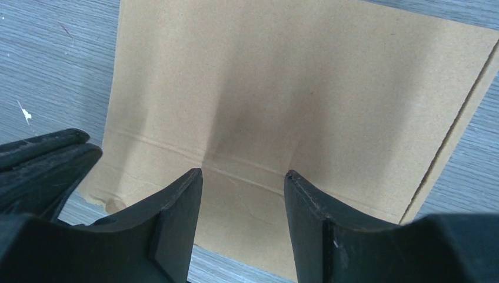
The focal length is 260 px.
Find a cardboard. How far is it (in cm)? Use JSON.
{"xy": [328, 88], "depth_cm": 13.7}
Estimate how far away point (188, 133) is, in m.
0.164
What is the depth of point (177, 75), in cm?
15.6
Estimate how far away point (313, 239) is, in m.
0.085
